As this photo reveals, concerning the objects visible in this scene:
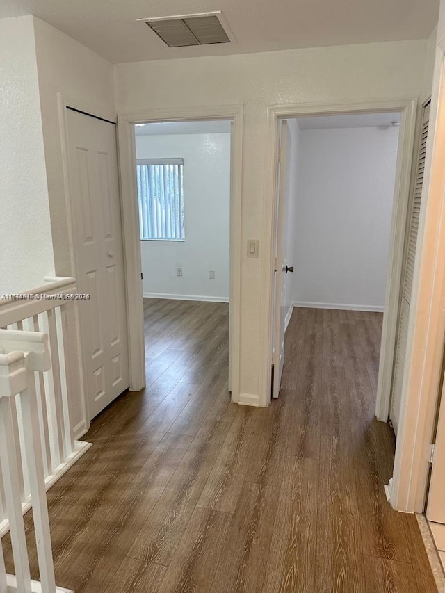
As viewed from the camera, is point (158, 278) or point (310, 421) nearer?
point (310, 421)

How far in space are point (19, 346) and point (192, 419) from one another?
177cm

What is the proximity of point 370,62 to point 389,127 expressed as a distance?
10.7 ft

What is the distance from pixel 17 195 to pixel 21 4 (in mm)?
892

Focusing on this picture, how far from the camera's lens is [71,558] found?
5.65 ft

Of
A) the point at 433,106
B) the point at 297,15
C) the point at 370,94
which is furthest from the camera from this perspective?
the point at 370,94

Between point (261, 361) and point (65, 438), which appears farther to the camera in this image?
point (261, 361)

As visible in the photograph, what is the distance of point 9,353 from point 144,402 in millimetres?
1991

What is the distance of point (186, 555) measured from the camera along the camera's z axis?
1.75 metres

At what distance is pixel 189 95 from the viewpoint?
268 centimetres

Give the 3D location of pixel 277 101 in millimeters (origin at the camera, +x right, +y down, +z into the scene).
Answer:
(348, -1226, 2574)

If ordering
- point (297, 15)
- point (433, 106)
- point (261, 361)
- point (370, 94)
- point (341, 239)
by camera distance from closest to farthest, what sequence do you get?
point (433, 106) < point (297, 15) < point (370, 94) < point (261, 361) < point (341, 239)

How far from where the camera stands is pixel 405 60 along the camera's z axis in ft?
7.75

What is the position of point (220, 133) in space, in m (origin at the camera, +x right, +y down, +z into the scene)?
(-0.02, -2.30, 5.76)

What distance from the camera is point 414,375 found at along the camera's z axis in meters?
1.86

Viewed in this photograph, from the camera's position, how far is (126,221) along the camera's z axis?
2.95 meters

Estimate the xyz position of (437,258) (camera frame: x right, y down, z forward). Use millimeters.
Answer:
(913, -159, 1735)

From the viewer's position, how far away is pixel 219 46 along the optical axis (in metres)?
2.43

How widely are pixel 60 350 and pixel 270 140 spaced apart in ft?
5.99

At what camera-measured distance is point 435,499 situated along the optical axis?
1907 mm

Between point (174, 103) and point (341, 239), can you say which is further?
point (341, 239)

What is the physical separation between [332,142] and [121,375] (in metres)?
4.23

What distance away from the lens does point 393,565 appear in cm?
170
